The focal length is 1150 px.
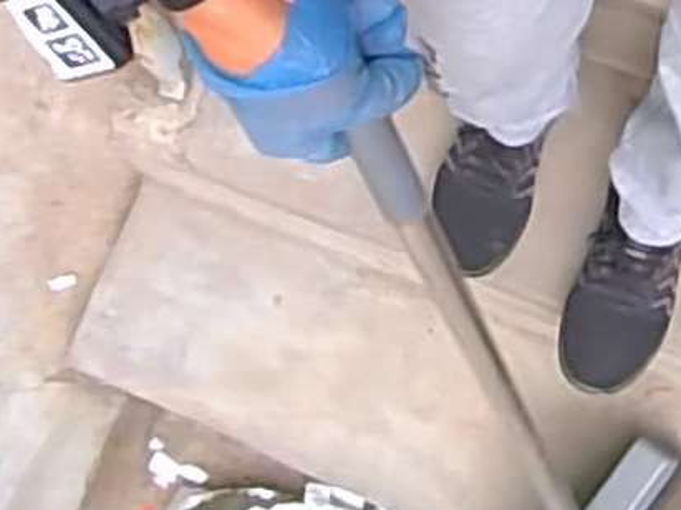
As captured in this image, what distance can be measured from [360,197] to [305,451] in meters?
0.339

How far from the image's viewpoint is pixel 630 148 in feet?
3.105

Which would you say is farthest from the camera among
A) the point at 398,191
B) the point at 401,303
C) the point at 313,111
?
the point at 401,303

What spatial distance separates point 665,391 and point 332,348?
38.0cm

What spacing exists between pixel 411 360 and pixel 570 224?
0.906 ft

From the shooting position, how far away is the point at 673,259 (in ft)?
3.416

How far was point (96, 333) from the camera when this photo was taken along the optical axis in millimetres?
1430

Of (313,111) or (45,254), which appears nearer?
(313,111)

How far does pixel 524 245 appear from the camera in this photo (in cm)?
114.8

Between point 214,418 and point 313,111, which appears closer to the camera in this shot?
point 313,111

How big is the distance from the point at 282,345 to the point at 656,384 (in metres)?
0.432

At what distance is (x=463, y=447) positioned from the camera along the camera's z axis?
4.178ft

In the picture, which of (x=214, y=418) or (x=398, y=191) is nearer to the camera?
(x=398, y=191)

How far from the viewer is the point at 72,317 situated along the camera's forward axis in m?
1.453

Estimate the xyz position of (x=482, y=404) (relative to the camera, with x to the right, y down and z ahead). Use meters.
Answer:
(0.157, 0.166, 1.259)

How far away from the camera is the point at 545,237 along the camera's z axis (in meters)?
1.151

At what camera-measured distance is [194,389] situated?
4.543ft

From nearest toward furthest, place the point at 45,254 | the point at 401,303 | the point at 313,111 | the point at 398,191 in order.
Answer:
1. the point at 313,111
2. the point at 398,191
3. the point at 401,303
4. the point at 45,254

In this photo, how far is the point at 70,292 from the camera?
145.8 centimetres

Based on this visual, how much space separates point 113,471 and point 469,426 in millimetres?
478

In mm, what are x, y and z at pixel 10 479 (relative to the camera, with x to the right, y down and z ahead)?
(-394, 270, 1415)

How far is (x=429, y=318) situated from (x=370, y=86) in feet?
2.828

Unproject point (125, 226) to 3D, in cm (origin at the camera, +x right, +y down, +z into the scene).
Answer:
(-26.4, -3.5, 145.4)
